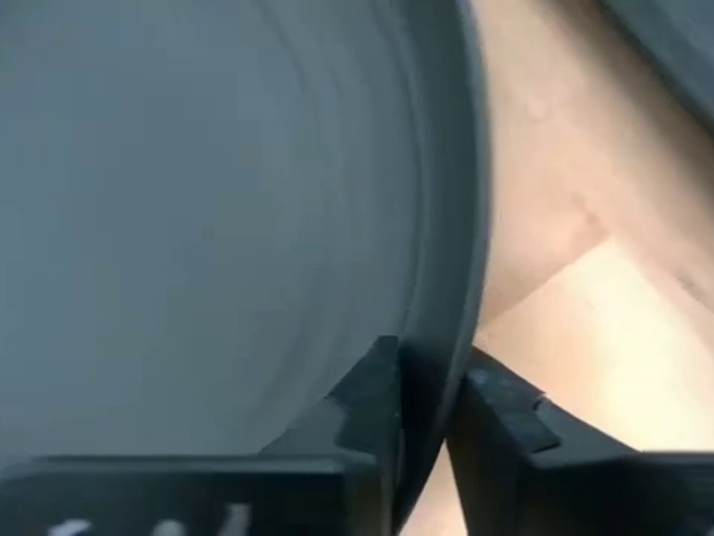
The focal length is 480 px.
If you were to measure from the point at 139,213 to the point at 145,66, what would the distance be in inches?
1.66

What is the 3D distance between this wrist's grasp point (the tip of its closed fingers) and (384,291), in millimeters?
18

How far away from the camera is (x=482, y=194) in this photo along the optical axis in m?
0.110

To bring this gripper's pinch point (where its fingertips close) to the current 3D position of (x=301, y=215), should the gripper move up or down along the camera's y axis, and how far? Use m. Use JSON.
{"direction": "up", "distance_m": 0.033}

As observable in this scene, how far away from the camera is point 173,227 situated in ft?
0.434

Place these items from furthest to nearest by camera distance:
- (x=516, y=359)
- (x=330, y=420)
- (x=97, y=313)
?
(x=97, y=313), (x=516, y=359), (x=330, y=420)

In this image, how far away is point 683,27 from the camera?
106mm

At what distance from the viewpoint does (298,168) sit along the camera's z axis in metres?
0.125

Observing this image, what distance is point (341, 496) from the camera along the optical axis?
3.5 cm

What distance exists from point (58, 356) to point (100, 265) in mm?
28

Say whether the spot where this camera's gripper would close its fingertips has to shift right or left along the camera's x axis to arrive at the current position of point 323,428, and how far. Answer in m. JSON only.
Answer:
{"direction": "left", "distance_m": 0.020}

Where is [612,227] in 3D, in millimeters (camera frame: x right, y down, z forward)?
(58, -9, 107)

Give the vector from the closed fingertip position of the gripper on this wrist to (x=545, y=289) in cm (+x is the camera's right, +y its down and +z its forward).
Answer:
(2.8, -1.4, 0.2)

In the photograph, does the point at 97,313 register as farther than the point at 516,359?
Yes

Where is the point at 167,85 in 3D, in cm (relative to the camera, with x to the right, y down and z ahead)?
(-5.3, -5.1, 13.7)

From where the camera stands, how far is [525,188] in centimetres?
11.4

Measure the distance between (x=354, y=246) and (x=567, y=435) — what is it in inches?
2.72

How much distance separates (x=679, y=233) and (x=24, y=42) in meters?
0.189

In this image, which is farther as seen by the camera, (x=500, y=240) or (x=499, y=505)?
(x=500, y=240)

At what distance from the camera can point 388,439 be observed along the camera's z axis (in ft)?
0.209

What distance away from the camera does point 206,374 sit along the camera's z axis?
0.126m

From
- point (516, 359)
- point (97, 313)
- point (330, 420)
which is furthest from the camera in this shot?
point (97, 313)

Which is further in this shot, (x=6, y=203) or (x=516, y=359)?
(x=6, y=203)

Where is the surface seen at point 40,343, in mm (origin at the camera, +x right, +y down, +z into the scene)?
(-89, 21, 138)

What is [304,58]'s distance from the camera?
0.417ft

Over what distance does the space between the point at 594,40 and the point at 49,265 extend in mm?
156

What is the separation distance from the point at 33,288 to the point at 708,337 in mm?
173
